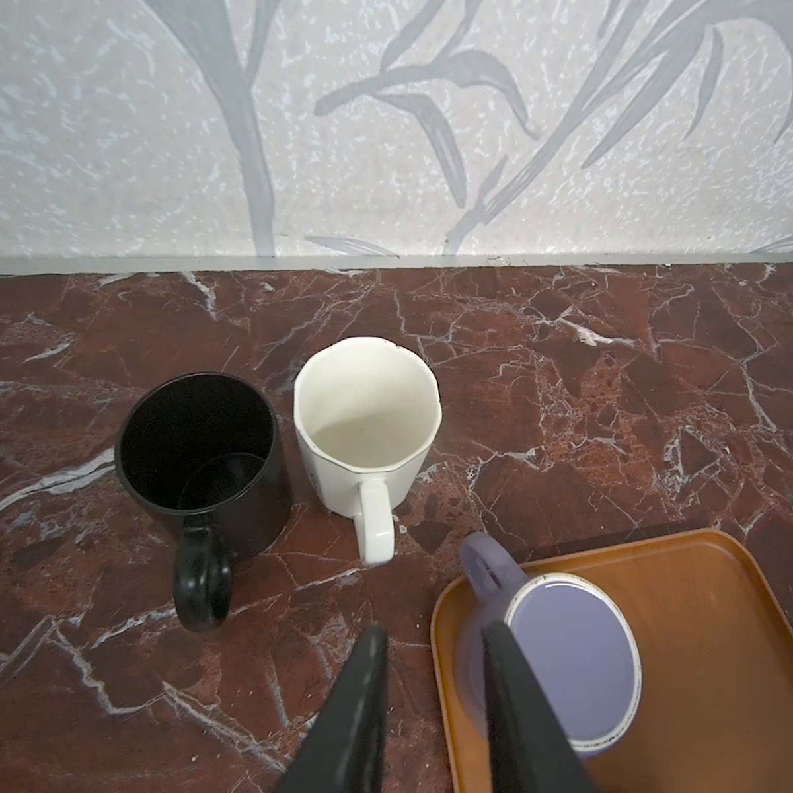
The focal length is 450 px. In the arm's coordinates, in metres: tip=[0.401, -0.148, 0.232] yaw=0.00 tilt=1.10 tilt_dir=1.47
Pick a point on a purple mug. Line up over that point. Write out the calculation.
Purple mug: at (567, 659)
Spot straight below the gripper: (367, 710)
Gap right in the picture ≈ 0.093 m
Gap up in the picture ≈ 0.015 m
Picture right, in the arm's axes = (cos(yaw), sin(yaw)) = (cos(0.00), sin(0.00)) = (1.000, 0.000)
Picture up, in the arm's axes = (-sin(yaw), cos(yaw)) = (0.000, 1.000)
Move = gap right * picture right + gap up * picture up = 0.093 * (1.000, 0.000) + 0.015 * (0.000, 1.000) = (0.093, 0.015) m
Target = tip + move = (0.401, -0.148) + (0.093, 0.015) = (0.494, -0.133) m
Distance to move = sqrt(0.093^2 + 0.015^2) = 0.094 m
Lined up before moving (within 0.02 m)? 0.094 >= 0.02, so no
